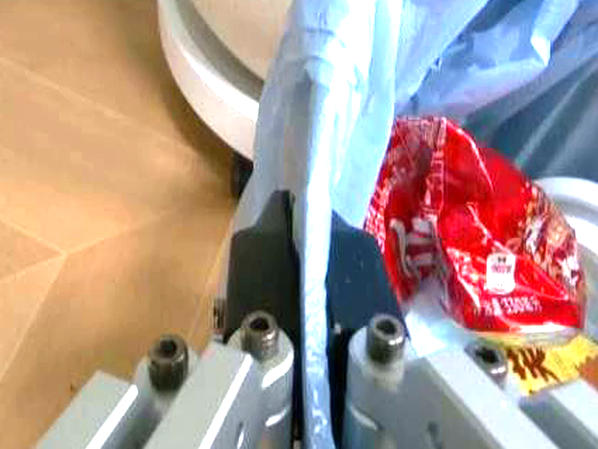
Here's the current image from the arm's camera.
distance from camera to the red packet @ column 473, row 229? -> 0.196 m
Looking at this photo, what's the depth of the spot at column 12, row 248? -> 0.420 m
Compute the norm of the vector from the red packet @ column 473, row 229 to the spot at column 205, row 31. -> 0.319 m
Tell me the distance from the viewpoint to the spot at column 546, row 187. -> 0.218 m
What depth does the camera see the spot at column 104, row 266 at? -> 0.431 m
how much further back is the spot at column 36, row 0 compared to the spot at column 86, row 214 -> 0.099 m
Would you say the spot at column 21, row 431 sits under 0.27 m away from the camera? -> no
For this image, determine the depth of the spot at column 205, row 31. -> 0.431 m
